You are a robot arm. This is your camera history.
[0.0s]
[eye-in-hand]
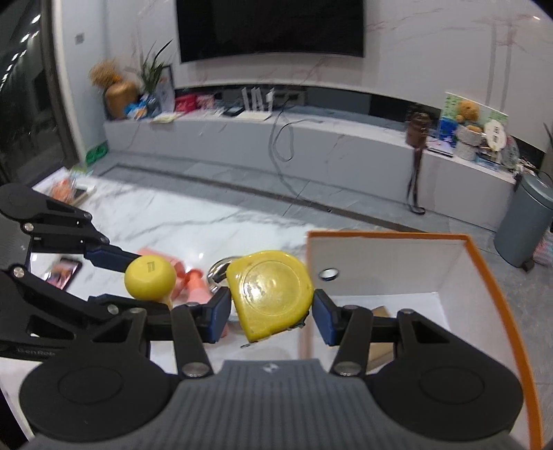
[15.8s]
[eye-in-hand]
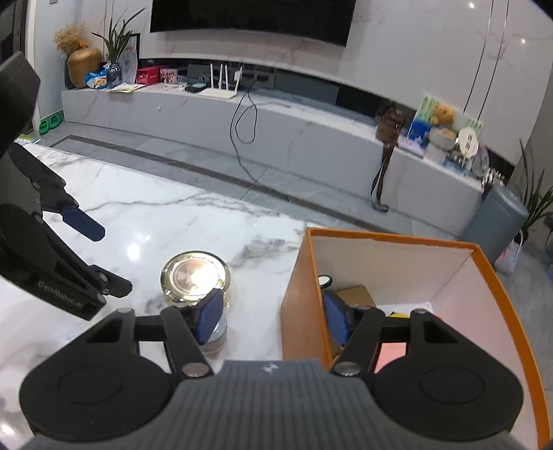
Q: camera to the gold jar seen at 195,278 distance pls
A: 10.0 inches
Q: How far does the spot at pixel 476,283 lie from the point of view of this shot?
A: 8.7 inches
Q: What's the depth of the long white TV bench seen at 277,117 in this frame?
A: 46.0 inches
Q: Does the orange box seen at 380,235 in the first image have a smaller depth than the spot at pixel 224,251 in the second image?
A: yes
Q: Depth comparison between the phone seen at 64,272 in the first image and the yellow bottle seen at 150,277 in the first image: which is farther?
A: the phone
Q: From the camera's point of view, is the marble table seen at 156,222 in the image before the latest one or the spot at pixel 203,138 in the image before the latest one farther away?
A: the spot at pixel 203,138 in the image before the latest one
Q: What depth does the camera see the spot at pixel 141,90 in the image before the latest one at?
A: 74.1 inches
